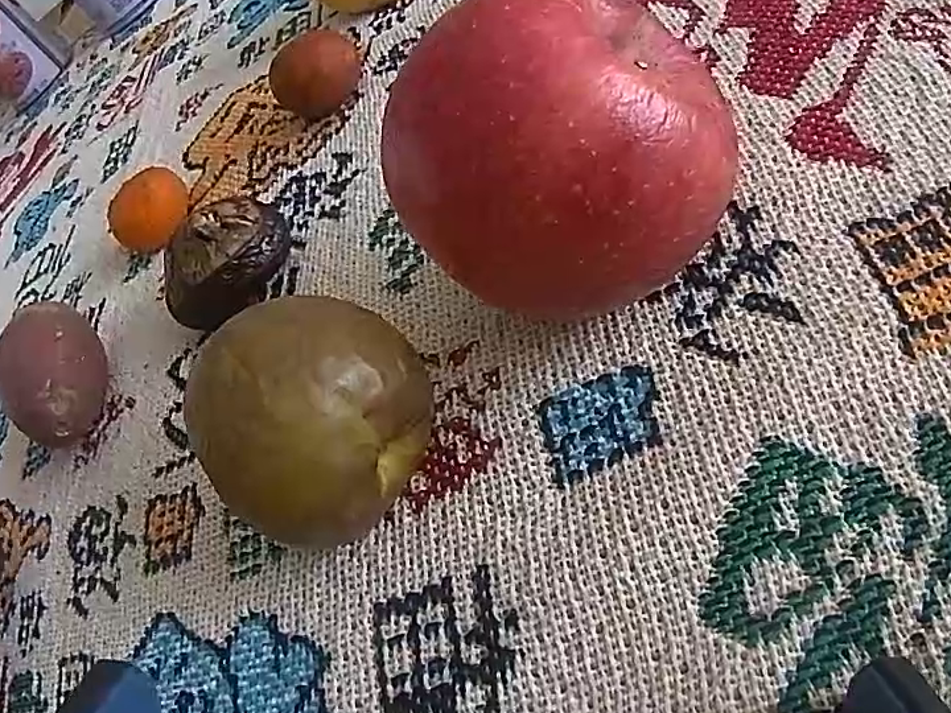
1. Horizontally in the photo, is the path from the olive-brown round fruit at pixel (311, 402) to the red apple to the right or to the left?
right
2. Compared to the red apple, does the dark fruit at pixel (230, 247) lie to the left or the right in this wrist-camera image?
left
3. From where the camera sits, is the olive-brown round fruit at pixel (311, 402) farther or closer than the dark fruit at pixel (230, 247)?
closer
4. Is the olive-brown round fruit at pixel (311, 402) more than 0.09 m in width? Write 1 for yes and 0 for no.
0
